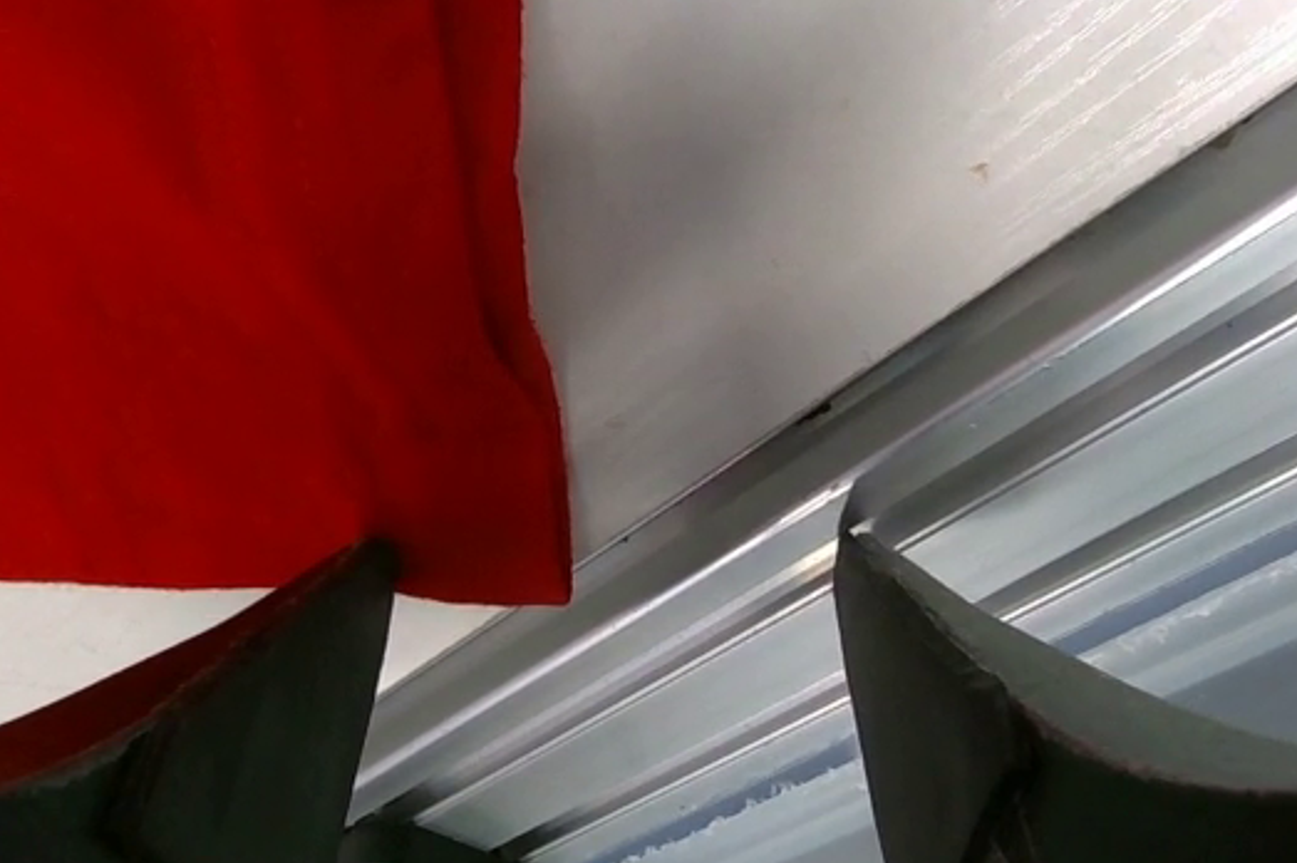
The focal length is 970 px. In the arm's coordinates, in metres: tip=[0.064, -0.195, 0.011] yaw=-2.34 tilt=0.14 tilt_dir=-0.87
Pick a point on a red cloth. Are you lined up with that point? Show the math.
Red cloth: pixel (197, 331)
Where the gripper would land: (615, 529)
Offset right in the image ≈ -0.052 m
Offset up in the image ≈ 0.040 m
Image right, in the arm's axes = (cos(yaw), sin(yaw)) = (cos(-2.34), sin(-2.34)) = (-0.696, -0.718)
Image up, in the arm's axes = (-sin(yaw), cos(yaw)) = (0.718, -0.696)
Move = offset right · image right + offset up · image up = -0.052 · (-0.696, -0.718) + 0.040 · (0.718, -0.696) = (0.065, 0.009) m
Target = tip + move = (0.064, -0.195) + (0.065, 0.009) = (0.129, -0.186) m
Distance to move = √(0.065² + 0.009²) = 0.066 m
Lined up (within 0.02 m)? 0.066 ≥ 0.02, so no
